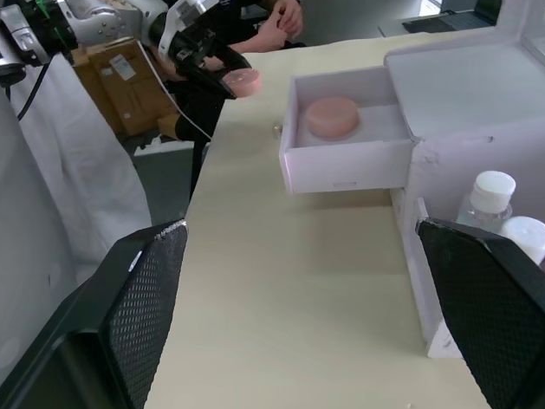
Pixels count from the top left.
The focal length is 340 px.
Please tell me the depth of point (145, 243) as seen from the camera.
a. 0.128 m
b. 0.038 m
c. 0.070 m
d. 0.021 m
c
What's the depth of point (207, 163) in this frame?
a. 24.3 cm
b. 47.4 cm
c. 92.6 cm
b
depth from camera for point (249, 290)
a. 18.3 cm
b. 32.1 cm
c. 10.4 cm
b
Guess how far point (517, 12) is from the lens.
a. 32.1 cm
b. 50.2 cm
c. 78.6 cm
a
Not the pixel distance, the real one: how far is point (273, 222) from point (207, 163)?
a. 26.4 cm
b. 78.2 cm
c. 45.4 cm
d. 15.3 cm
d
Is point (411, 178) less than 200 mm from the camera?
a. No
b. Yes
a
